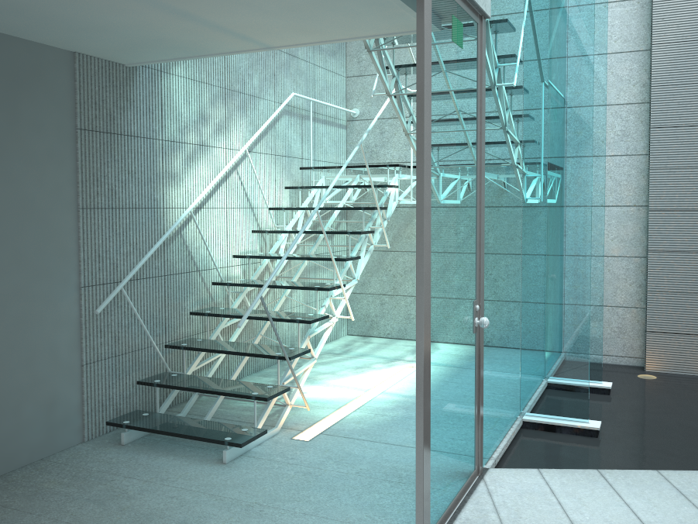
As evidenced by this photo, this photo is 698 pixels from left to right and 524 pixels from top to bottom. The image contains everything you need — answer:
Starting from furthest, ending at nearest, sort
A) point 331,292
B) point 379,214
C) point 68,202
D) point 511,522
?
point 379,214
point 331,292
point 68,202
point 511,522

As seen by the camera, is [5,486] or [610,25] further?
[610,25]

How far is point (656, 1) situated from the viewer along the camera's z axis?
5.10 meters

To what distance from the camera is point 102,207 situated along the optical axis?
143 inches

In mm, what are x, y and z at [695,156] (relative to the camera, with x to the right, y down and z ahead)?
(2563, -783, 5073)

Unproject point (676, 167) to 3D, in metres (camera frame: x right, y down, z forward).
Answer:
(2.45, -0.70, 5.12)

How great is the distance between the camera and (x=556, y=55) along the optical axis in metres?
3.79

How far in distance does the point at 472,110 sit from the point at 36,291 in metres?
2.20

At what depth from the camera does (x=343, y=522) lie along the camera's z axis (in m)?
2.67

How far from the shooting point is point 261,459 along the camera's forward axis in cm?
334

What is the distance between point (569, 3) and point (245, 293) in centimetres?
262

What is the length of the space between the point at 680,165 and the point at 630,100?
0.67 m

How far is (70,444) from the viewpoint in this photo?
3517mm

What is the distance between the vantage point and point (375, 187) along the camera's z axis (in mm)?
4873

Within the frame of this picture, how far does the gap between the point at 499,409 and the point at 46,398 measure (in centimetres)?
224

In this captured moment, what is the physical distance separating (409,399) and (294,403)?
0.72 meters

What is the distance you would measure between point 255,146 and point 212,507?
2.84 m

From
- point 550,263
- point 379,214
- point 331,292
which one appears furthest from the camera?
point 379,214

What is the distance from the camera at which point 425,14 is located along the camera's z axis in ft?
7.40

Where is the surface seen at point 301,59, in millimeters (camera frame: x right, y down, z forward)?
(-387, -1660, 5582)

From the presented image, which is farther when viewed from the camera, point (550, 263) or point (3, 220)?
point (550, 263)

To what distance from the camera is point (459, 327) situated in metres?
2.77

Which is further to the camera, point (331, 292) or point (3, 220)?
point (331, 292)
